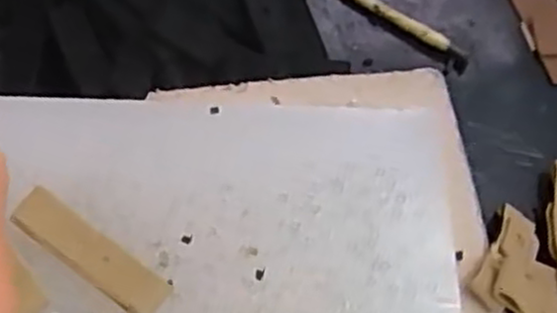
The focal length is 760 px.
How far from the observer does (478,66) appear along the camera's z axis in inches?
14.44

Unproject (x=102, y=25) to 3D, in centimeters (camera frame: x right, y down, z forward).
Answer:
(-7.6, -5.7, 32.5)

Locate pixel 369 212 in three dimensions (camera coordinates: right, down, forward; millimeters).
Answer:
(33, 20, 283)

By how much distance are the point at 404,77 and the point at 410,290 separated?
0.102 meters

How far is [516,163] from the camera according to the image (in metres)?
0.346

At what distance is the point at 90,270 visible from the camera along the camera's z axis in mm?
254

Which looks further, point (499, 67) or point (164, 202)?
point (499, 67)

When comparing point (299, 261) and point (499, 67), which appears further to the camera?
point (499, 67)

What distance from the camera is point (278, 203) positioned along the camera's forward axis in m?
0.277

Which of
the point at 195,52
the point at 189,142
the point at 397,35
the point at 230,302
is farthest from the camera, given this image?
the point at 397,35

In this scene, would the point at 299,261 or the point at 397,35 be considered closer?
the point at 299,261

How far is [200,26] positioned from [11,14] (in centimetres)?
8.7

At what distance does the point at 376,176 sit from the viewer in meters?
0.290

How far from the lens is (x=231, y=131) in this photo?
288 mm

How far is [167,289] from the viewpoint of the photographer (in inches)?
9.94

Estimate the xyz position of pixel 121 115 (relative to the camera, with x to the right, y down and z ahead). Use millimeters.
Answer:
(-59, -16, 284)

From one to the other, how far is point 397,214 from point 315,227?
0.032 metres

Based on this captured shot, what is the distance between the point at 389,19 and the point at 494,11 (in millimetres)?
52

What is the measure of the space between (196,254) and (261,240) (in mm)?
24

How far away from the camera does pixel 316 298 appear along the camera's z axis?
0.861ft

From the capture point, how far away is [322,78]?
1.056ft

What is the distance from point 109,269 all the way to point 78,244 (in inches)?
0.54

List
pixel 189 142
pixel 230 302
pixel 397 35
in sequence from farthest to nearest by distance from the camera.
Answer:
pixel 397 35 → pixel 189 142 → pixel 230 302
